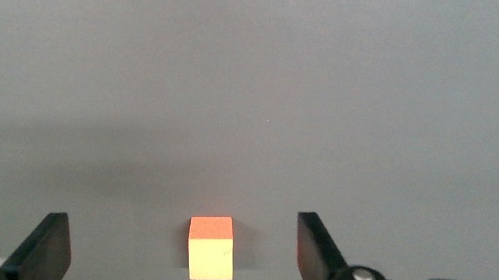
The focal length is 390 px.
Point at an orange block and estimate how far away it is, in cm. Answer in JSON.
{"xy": [210, 247], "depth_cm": 52.1}
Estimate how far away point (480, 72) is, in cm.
52.4
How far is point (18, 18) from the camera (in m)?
0.537
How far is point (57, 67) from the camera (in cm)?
54.7
